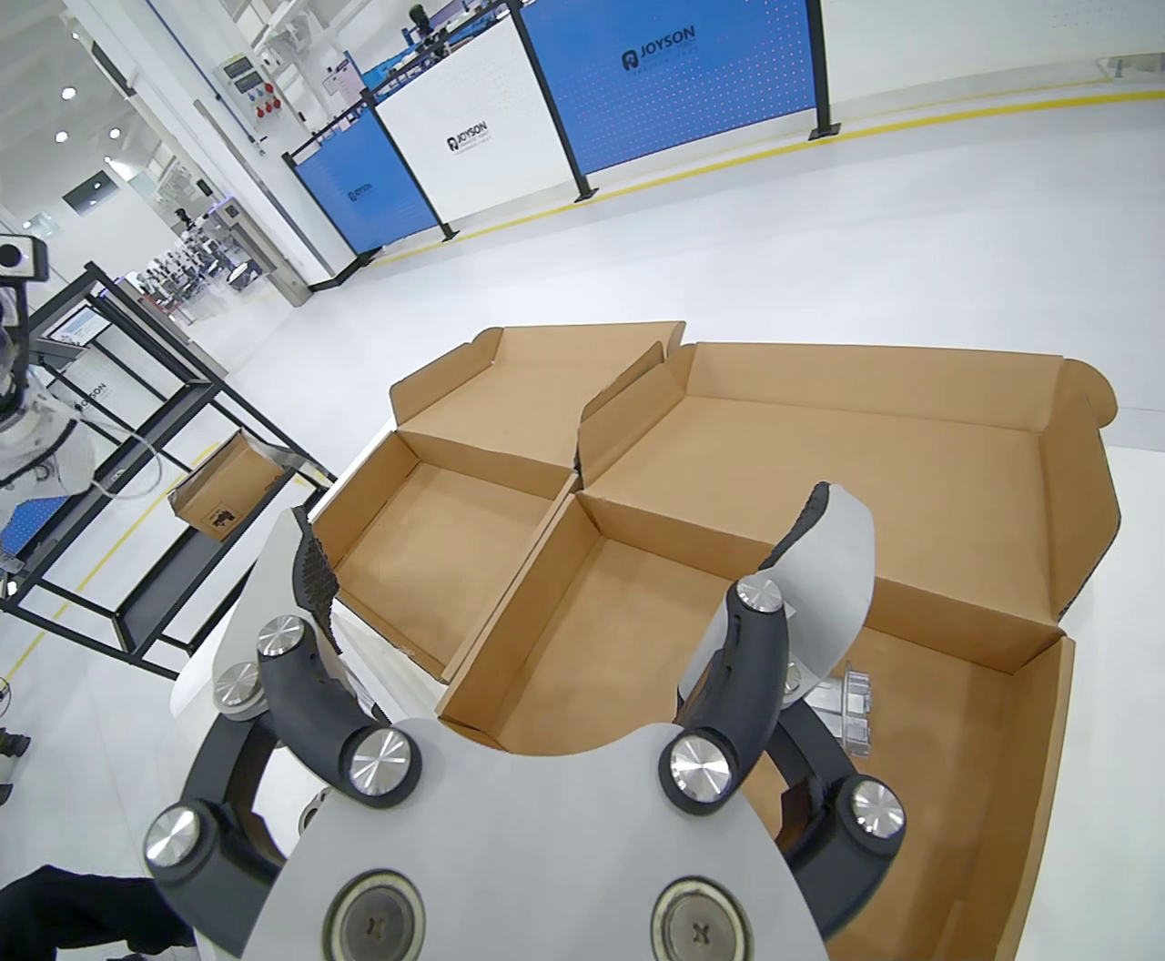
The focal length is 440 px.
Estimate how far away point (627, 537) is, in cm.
40.5
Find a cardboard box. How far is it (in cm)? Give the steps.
Pixel: (228, 485)
Edge pixels: (209, 458), (257, 505)
Size in pixels = √((257 − 209)² + (505 − 458)²) = 67 px
Real size ≈ 20.5 cm
Distance = focal length × real size ÷ size in pixels = 440 × 20.5 ÷ 67 = 134.6 cm
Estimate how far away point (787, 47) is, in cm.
211.4
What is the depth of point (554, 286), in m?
2.354
